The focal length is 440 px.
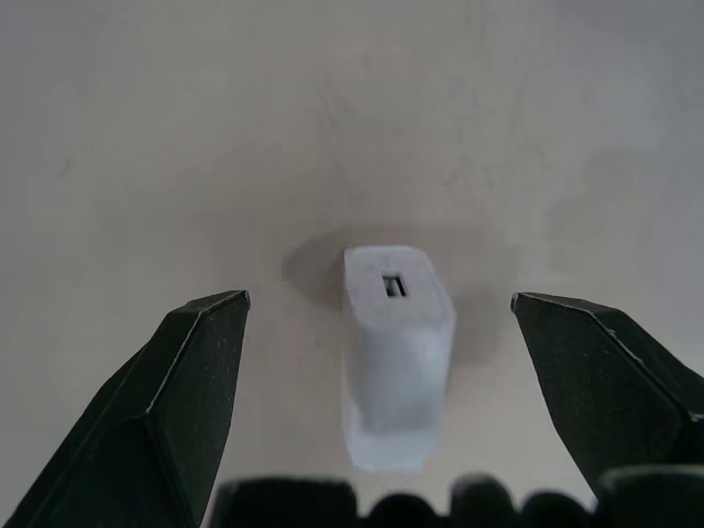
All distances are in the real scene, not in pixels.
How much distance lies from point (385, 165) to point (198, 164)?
1.82 inches

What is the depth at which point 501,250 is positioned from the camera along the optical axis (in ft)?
0.41

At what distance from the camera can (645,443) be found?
6.4cm

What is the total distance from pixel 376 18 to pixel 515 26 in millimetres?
32

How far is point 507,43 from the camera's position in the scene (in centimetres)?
10.0

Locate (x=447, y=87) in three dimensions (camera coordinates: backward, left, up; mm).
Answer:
(-104, -24, 42)

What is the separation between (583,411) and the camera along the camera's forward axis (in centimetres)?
7.8

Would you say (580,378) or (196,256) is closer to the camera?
(580,378)

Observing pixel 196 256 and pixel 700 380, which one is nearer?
pixel 700 380

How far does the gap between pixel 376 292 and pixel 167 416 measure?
0.05 m

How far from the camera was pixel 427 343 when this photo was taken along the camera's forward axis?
91 mm

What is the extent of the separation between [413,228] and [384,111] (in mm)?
32

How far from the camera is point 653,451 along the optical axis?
62 mm

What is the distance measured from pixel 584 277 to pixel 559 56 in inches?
2.56

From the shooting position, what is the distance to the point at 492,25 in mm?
98

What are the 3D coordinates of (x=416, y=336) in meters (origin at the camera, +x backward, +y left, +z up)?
(-0.090, -0.014, -0.015)

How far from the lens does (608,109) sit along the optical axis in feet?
0.36

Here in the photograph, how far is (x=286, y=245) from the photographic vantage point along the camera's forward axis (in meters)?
0.12

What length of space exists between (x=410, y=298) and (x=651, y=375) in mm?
46

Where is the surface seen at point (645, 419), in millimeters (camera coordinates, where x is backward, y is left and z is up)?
(-64, -44, -23)
